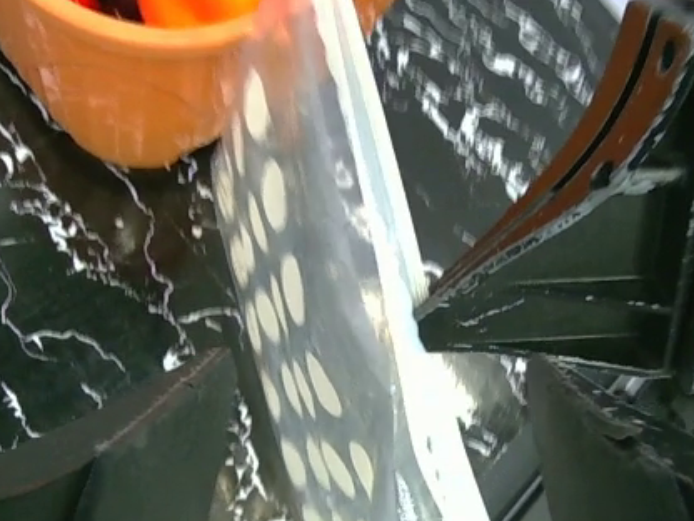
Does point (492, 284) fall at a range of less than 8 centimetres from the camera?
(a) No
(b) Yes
a

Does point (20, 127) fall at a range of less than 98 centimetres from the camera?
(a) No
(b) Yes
b

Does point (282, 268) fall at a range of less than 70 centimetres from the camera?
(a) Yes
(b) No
a

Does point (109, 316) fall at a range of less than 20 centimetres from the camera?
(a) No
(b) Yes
a

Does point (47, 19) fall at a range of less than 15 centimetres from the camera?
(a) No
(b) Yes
a

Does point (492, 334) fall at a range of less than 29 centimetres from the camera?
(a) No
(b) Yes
b

